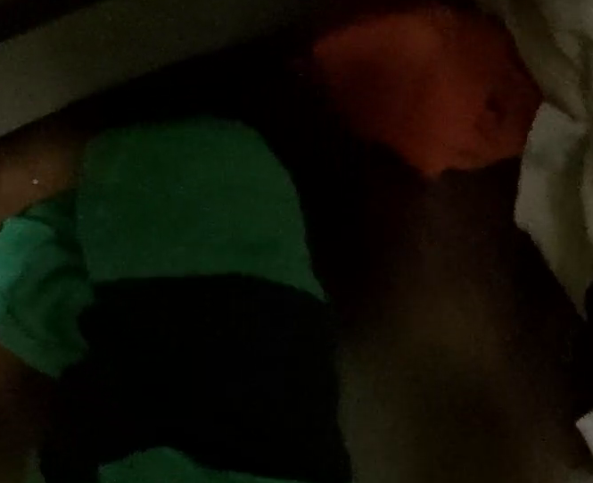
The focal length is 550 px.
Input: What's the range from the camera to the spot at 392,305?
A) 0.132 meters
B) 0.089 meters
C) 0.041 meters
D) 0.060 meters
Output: A) 0.132 meters
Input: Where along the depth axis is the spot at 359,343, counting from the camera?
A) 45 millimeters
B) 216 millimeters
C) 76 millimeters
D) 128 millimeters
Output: D) 128 millimeters
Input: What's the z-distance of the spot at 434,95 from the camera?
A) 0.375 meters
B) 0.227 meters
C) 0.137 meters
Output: C) 0.137 meters
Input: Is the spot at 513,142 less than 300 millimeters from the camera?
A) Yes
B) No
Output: A) Yes
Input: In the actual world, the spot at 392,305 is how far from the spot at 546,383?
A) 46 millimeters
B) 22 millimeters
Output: A) 46 millimeters
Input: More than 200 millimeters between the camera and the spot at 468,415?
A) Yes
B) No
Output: B) No
